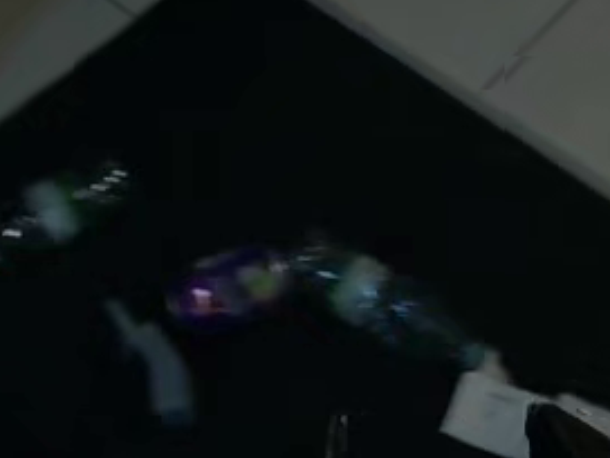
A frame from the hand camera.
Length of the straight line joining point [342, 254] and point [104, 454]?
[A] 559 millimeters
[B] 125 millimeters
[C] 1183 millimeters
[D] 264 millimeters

[D]

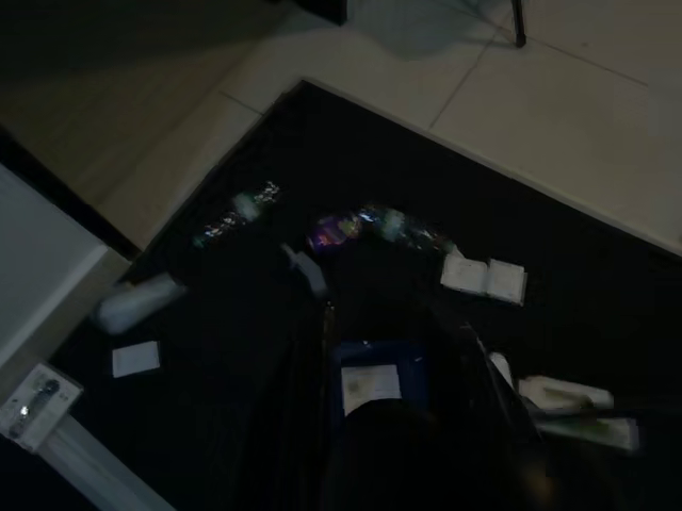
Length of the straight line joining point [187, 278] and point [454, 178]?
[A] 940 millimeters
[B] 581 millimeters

[B]

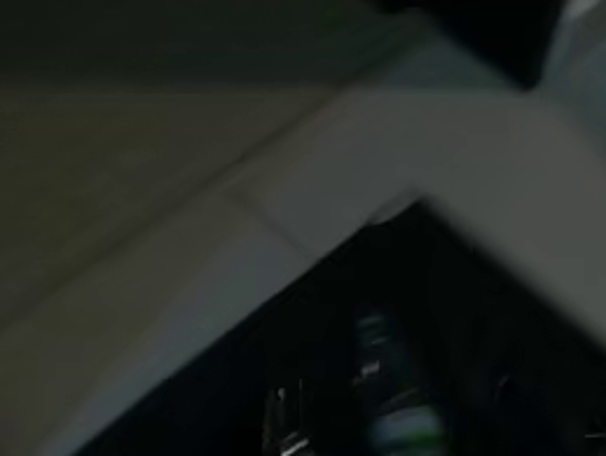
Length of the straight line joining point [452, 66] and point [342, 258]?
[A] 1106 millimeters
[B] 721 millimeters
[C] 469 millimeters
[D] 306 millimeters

[D]

